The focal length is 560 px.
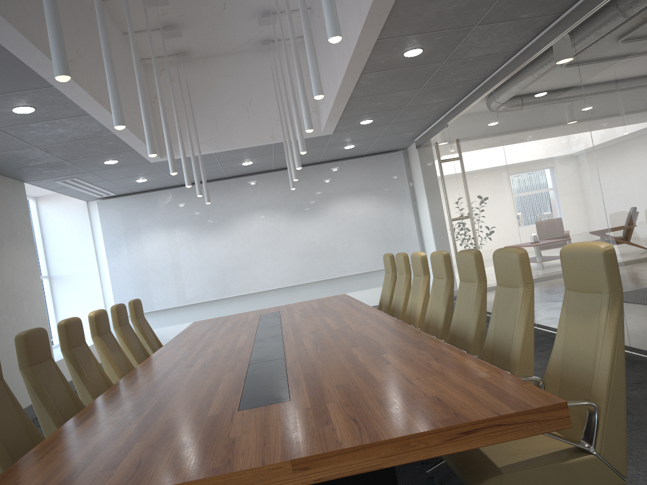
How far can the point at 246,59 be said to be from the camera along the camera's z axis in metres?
9.07

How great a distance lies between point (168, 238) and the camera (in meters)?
11.8

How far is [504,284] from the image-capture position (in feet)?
12.6

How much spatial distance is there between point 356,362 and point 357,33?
3.21 metres

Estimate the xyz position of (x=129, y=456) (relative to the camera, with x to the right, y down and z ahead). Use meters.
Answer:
(-0.81, 0.90, 2.35)

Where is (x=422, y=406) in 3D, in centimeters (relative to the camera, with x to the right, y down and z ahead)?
(41, 68, 233)

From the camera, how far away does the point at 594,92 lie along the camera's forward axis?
5370 millimetres

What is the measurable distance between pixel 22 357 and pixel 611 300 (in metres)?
3.85

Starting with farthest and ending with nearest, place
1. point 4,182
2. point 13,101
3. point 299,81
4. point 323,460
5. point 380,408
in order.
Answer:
point 4,182 → point 13,101 → point 299,81 → point 380,408 → point 323,460

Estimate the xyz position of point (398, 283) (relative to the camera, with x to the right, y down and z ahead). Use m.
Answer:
(0.94, 0.51, 7.05)

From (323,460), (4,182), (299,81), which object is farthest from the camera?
(4,182)

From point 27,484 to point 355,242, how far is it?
10158 millimetres

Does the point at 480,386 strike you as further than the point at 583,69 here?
No

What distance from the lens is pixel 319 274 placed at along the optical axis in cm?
1207

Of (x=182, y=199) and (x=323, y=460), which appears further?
(x=182, y=199)

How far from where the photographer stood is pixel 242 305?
1211 cm

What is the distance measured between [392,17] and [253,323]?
3.73 metres

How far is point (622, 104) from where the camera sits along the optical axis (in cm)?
501

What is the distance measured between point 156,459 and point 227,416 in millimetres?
503

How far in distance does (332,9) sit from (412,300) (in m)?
4.02

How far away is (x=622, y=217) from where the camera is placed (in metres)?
5.29

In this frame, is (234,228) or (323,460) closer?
(323,460)

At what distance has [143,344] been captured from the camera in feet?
23.5
